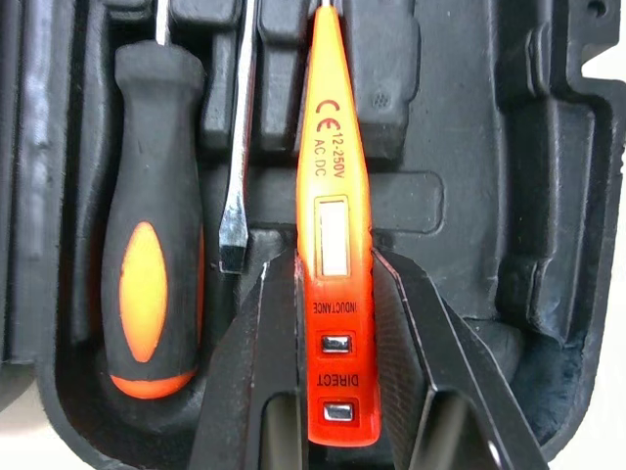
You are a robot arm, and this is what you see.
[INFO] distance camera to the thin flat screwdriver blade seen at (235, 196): 10.0 cm.
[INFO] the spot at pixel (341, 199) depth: 9.3 cm.
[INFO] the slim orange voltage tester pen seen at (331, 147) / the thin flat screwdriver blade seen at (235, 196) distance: 2.8 cm.
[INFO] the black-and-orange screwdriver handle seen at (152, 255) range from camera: 9.5 cm.
